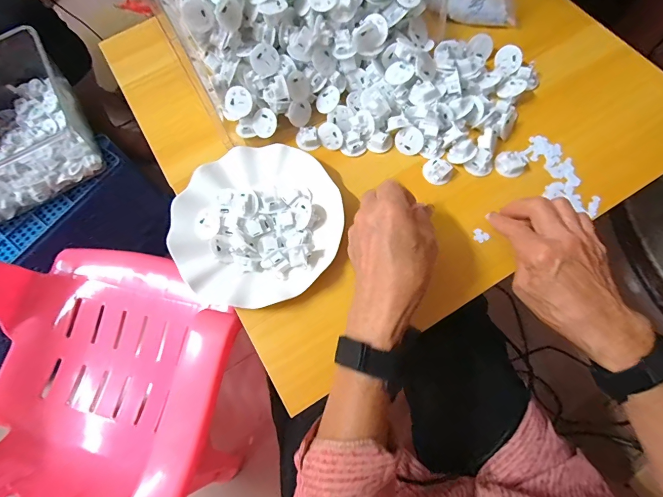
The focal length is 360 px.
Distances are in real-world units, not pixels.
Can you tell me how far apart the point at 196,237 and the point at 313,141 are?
175 mm

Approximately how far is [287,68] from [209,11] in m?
0.097

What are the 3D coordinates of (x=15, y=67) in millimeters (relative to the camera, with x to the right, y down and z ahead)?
(-655, -376, 752)

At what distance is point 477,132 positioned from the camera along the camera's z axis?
43.3 centimetres

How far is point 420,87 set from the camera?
1.349 ft

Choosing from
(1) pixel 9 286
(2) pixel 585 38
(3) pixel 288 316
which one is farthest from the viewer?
(1) pixel 9 286

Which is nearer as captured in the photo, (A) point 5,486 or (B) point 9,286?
(A) point 5,486

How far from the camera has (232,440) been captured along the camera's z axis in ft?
2.684

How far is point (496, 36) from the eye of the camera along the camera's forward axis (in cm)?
49.7

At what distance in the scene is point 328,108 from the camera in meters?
0.431

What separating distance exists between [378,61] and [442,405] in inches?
17.12

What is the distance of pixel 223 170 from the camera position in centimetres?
41.8

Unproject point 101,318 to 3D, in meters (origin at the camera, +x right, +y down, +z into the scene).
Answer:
(-0.407, 0.124, 0.642)

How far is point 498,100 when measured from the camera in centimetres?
43.7

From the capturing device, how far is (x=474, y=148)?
0.408 metres

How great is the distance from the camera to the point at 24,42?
0.752 meters

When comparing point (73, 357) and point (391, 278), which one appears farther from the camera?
point (73, 357)

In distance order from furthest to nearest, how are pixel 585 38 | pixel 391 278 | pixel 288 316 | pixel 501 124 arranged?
pixel 585 38 → pixel 501 124 → pixel 288 316 → pixel 391 278

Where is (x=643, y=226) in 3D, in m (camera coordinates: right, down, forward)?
(0.753, -0.053, 0.874)

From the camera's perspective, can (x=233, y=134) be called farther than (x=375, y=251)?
Yes

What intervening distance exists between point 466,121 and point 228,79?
0.925 feet

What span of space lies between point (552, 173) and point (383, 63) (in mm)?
233

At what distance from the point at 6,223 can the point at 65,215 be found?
0.335 ft
